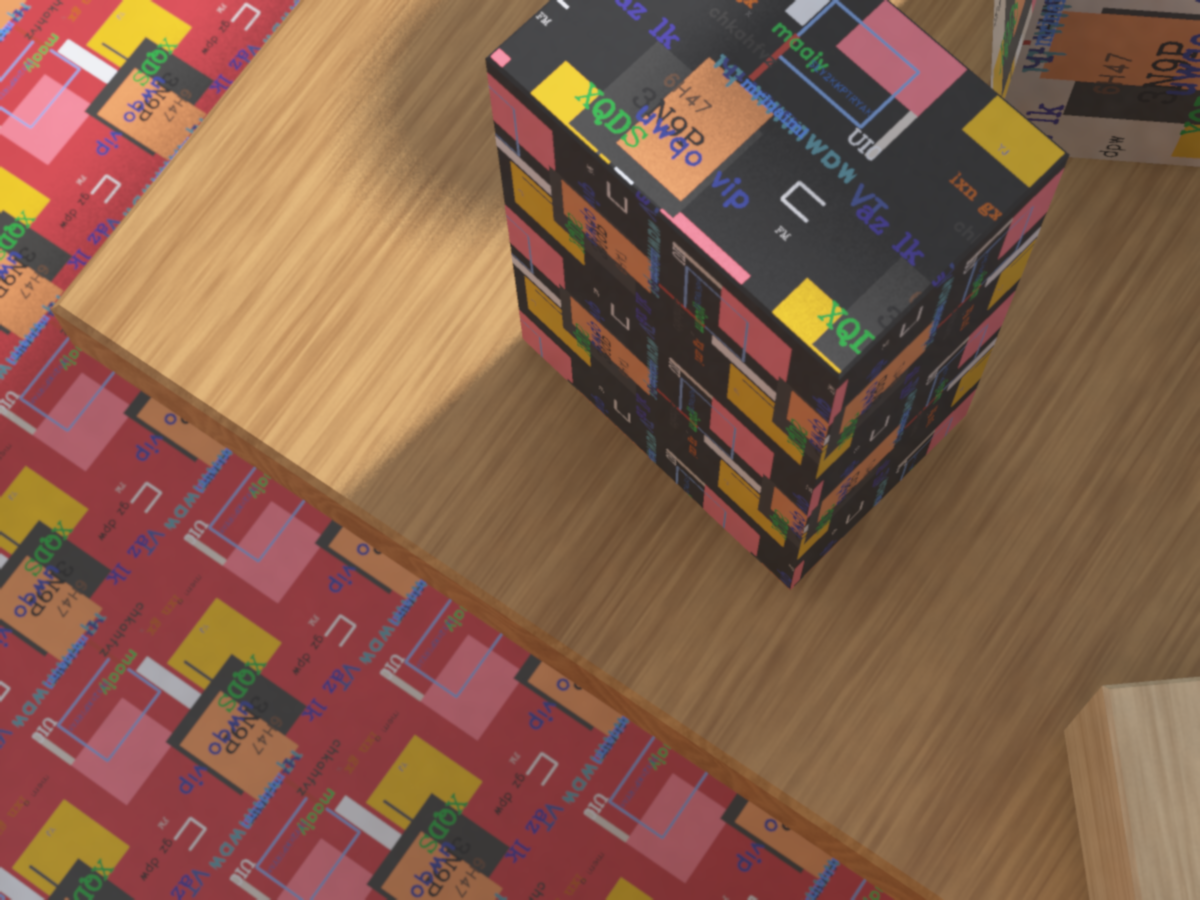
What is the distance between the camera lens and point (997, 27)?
632 millimetres

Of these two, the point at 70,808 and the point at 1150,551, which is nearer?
the point at 1150,551

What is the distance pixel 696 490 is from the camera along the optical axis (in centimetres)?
59.4

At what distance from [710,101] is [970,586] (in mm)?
180

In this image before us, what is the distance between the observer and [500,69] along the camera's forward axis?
0.47 m

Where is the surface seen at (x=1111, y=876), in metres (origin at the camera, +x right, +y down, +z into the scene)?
(0.115, 0.096, 0.544)

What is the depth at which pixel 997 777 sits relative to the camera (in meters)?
0.58

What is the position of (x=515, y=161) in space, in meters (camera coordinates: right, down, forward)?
(-0.018, -0.060, 0.505)

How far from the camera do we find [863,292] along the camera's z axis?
0.45 metres

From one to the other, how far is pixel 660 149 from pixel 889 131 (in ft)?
0.14

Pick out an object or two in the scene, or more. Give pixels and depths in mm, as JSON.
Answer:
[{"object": "box", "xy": [764, 242], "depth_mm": 456}]

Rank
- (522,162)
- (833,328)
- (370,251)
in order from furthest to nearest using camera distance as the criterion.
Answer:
(370,251) → (522,162) → (833,328)

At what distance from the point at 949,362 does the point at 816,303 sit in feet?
0.28

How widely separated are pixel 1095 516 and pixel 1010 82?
11.0 cm

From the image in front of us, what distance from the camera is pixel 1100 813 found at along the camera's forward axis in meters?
0.55

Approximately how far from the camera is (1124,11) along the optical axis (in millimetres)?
555

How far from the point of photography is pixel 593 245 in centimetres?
50.7

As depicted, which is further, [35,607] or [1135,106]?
[35,607]
